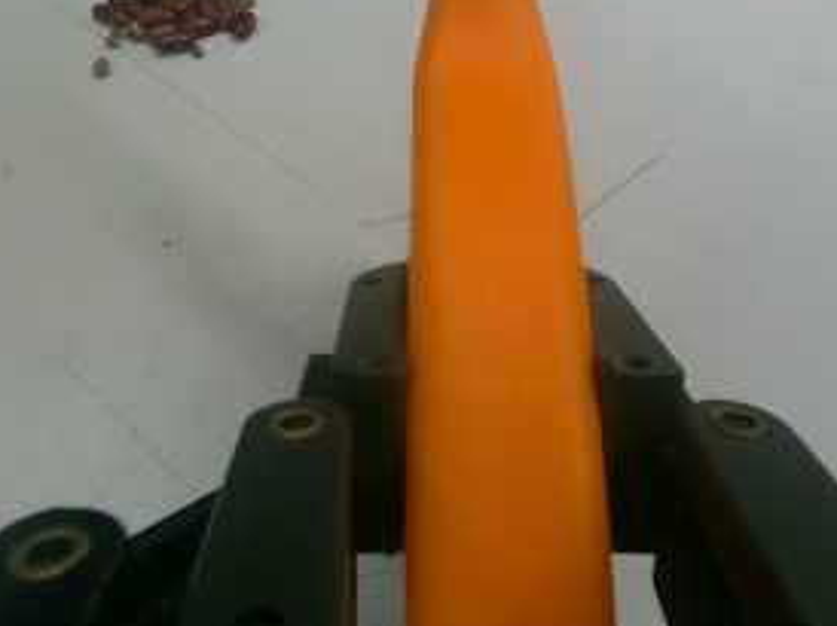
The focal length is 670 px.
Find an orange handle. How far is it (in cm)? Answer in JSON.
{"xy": [505, 496], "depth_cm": 7.2}
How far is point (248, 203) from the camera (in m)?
0.219
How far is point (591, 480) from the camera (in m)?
0.073
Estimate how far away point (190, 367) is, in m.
0.185
